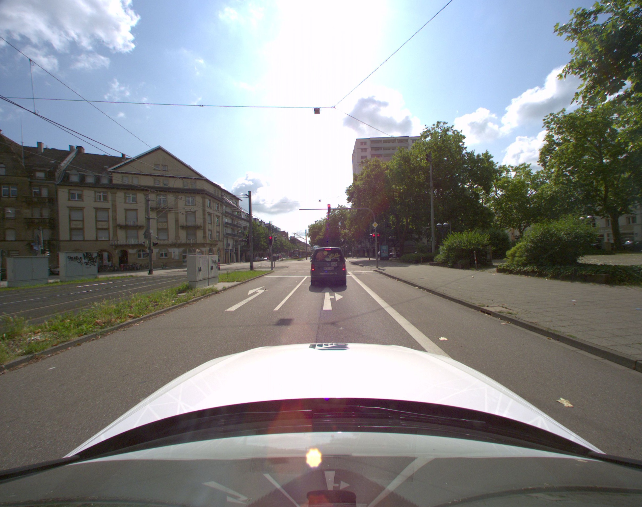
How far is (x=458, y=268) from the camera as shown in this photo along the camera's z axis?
53.0 ft

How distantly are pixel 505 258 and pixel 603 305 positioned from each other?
293 inches

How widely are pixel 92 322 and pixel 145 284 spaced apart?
32.9 feet

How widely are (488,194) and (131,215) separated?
65.4 m

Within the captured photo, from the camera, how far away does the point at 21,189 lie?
40081mm

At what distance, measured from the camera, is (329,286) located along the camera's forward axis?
1137 cm

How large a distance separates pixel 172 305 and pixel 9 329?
113 inches

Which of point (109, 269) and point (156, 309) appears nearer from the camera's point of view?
point (156, 309)

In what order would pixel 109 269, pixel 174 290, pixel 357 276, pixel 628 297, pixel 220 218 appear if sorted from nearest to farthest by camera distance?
pixel 628 297, pixel 174 290, pixel 357 276, pixel 109 269, pixel 220 218

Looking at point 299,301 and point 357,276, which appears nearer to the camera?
point 299,301

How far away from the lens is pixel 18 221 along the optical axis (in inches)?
1574

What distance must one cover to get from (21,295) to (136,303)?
901 centimetres

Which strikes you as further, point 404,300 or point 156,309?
point 404,300

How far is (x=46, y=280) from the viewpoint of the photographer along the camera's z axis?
15.4 m

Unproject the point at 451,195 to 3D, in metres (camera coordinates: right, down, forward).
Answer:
(18.63, -8.24, 35.58)

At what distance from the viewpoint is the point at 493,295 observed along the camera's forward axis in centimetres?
731

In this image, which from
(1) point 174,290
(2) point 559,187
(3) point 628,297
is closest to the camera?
(3) point 628,297

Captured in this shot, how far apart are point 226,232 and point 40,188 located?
105 ft

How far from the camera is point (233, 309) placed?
674cm

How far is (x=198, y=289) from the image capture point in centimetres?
968

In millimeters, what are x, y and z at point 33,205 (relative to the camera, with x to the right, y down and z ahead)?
(-49522, -7844, 40665)

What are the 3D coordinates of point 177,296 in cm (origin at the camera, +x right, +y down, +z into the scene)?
(-516, 154, 841)

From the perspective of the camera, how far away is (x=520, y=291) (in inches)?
300
